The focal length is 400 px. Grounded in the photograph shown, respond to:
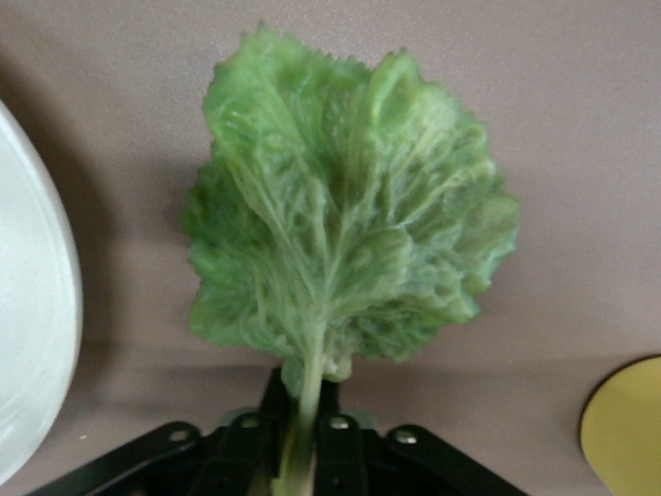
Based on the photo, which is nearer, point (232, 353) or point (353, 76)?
point (353, 76)

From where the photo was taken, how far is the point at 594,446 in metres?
0.158

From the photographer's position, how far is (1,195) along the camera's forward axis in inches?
5.23

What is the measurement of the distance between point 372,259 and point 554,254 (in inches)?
3.03

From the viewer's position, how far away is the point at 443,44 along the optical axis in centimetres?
13.1

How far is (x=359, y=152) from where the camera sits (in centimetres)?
11.5

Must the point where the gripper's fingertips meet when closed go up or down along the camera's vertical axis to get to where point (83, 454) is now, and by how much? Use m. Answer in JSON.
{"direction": "down", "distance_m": 0.026}

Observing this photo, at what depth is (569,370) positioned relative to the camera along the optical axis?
159 mm

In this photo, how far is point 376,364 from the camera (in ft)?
0.517

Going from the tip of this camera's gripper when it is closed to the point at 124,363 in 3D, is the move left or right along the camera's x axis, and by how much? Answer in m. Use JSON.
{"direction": "left", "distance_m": 0.071}

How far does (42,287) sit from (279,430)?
0.096 meters

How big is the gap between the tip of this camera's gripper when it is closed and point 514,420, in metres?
0.087

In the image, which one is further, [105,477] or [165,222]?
[165,222]

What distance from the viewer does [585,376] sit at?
0.160 meters

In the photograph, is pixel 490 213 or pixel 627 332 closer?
pixel 490 213

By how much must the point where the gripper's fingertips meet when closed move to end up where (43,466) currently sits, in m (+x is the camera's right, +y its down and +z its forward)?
(-0.112, 0.032, 0.004)

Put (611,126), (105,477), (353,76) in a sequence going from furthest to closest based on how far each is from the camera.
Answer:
(611,126) → (353,76) → (105,477)

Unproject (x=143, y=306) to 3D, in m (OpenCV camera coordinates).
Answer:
(-0.072, 0.021, 0.151)

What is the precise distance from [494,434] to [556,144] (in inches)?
4.65

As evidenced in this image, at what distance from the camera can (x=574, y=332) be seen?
15.5 cm

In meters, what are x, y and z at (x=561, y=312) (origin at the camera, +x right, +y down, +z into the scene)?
(0.088, 0.024, 0.153)

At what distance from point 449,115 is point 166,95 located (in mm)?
93

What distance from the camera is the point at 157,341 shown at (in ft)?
0.506

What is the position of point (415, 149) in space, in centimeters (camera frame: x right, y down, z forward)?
(2.5, -3.0, 12.0)

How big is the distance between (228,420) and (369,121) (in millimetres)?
124

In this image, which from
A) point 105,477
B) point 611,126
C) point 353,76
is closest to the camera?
point 105,477

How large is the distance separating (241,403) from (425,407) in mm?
75
